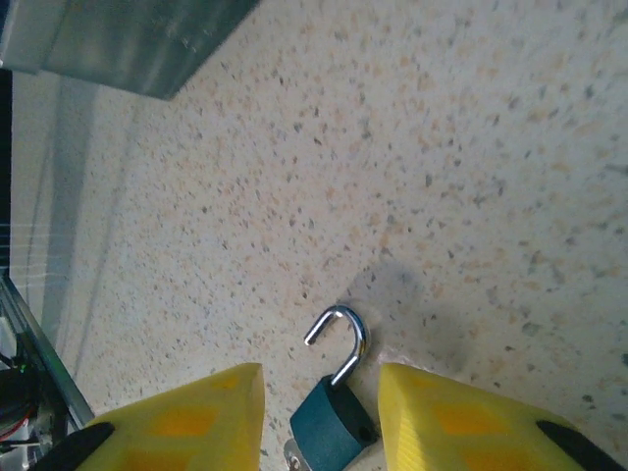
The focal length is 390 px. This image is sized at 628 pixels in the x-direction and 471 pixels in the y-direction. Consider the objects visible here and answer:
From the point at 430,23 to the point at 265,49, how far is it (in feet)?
0.239

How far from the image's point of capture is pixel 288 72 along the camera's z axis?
0.143m

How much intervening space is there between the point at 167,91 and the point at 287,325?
5.51 inches

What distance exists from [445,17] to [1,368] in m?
0.638

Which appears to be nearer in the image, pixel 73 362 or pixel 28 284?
pixel 73 362

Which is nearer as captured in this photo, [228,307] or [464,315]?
[464,315]

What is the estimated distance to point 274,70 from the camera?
0.489 feet

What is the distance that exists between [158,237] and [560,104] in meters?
0.203

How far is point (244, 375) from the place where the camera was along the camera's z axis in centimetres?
8.2

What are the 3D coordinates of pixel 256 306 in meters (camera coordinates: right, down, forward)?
(-0.024, 0.028, 0.159)

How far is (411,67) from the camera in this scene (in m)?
0.108

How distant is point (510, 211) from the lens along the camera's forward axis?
0.091m

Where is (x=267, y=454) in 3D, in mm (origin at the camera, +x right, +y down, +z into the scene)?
(-20, 88, 156)

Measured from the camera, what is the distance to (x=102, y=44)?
0.158m

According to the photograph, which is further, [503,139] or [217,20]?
[217,20]

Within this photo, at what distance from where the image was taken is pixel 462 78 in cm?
9.8

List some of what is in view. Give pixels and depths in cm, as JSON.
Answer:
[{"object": "small blue-grey metal padlock", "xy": [333, 420], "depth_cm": 11.6}, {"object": "shiny silver shackle", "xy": [345, 329], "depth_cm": 12.6}]

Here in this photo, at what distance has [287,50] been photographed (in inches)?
5.67
